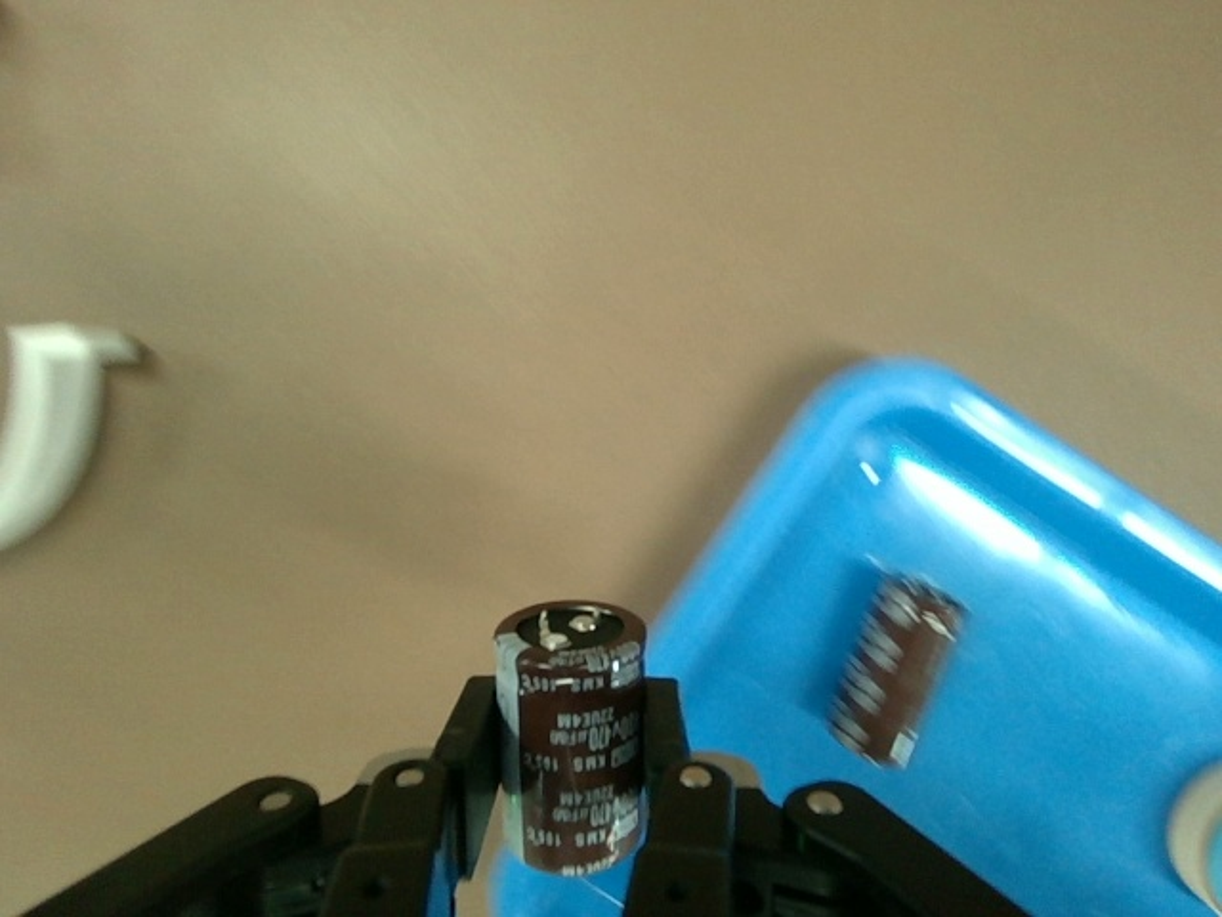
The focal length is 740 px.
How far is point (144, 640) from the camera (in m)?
0.31
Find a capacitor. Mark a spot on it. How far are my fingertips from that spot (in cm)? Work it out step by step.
Where the fingertips would meet: pixel (570, 746), depth ≈ 16.4 cm
Capacitor: pixel (569, 658), depth ≈ 13.3 cm
Ahead = object depth - fingertip depth = 13.3 - 16.4 = -3.1 cm
Right of the fingertips ≈ 0.2 cm
Down from the fingertips ≈ -2.8 cm
Straight-line distance = √(ahead² + right² + down²) = √((-3.1)² + 0.2² + (-2.8)²) = 4.2 cm
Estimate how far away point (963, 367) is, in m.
0.27
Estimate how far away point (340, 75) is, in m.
0.28
